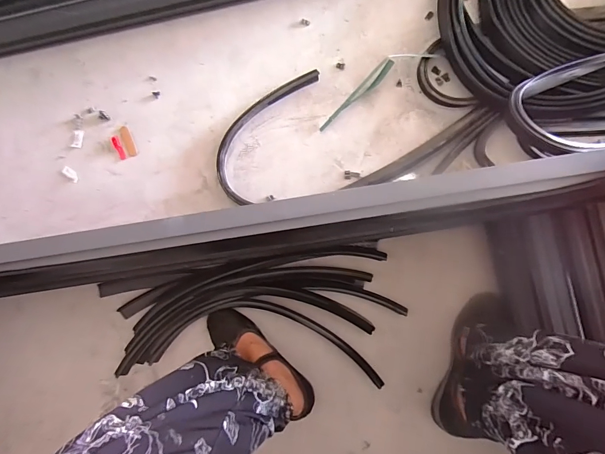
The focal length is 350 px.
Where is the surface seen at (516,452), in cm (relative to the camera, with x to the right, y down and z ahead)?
(22.3, 23.5, 40.6)

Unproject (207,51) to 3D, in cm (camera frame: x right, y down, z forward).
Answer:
(-20.7, -38.2, 72.9)

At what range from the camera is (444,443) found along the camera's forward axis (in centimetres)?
70.9

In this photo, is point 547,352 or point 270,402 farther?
point 270,402

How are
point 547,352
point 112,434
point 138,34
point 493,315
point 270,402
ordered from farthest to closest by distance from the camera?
point 138,34 > point 493,315 > point 270,402 > point 547,352 > point 112,434

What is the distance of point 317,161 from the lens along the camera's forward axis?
2.365 feet

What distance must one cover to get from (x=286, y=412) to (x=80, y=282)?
1.255 feet

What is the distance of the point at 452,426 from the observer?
606 millimetres

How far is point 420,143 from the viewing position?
0.738 meters

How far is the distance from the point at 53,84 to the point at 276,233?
706 millimetres

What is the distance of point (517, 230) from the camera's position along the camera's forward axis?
607mm

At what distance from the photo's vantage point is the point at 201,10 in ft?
2.468

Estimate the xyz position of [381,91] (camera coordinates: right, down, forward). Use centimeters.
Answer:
(16.0, -28.0, 72.2)

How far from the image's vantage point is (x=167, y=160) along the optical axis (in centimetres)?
73.5

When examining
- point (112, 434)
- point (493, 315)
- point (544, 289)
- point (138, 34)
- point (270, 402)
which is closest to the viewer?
point (112, 434)

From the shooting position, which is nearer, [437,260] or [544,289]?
[544,289]

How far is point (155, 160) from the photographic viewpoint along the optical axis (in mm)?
731

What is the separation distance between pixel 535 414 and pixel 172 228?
433 millimetres

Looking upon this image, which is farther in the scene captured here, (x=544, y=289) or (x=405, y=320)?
(x=405, y=320)

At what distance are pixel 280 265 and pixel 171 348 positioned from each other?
28.0 centimetres

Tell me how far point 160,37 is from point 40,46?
28.6 centimetres

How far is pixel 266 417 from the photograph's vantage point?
49.5cm

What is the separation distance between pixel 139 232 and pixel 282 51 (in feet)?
1.685
